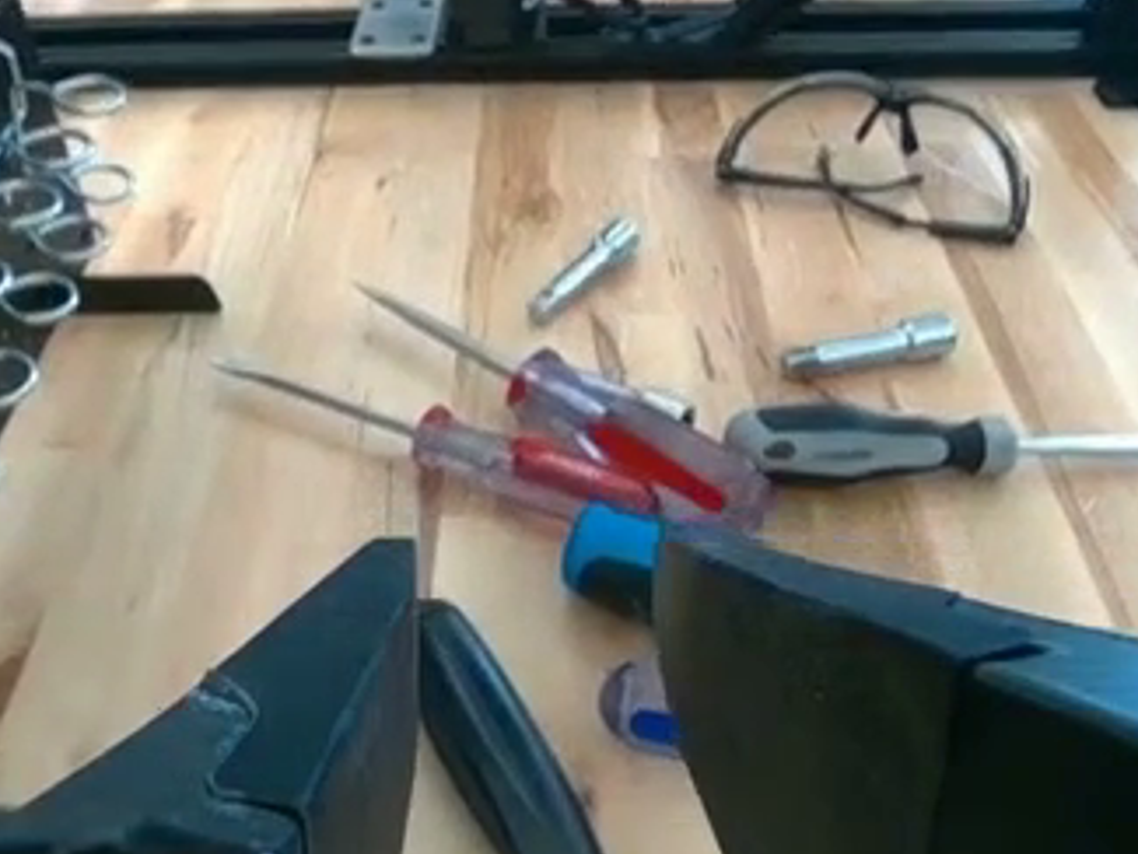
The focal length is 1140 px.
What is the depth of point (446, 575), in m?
0.40
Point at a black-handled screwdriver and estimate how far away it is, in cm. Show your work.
Position in the image: (491, 750)
Endpoints: (489, 838), (571, 792)
Span in pixels = sqrt((571 - 489)^2 + (838 - 792)^2) = 94 px
True span ≈ 2.6 cm
Distance = focal length * true span / span in pixels = 1140 * 2.6 / 94 = 31.5 cm
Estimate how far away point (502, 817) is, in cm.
30.9
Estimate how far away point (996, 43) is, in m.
0.66
